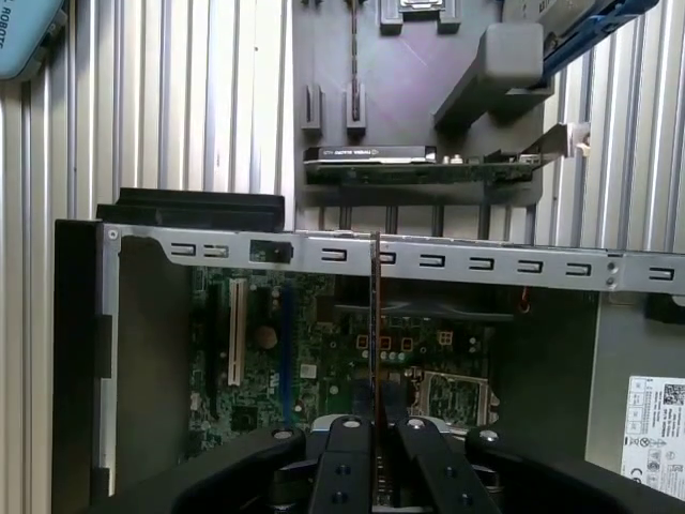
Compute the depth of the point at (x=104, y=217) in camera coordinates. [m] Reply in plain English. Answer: In camera coordinates, the point at (x=104, y=217) has a depth of 0.206 metres.
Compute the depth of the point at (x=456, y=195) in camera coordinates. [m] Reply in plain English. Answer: In camera coordinates, the point at (x=456, y=195) has a depth of 0.352 metres.
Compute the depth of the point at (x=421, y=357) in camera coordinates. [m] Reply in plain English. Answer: In camera coordinates, the point at (x=421, y=357) has a depth of 0.352 metres.
